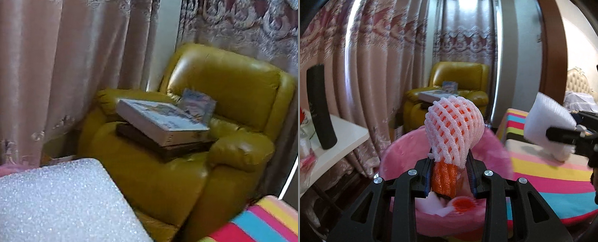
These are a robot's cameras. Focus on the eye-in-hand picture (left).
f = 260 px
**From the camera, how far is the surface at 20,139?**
1100 millimetres

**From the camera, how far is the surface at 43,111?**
1159 millimetres

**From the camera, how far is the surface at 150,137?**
1053 millimetres

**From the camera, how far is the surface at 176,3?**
1776 millimetres

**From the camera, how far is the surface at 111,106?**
1257 millimetres

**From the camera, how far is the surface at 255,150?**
965 millimetres

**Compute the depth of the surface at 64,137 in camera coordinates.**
1401 millimetres

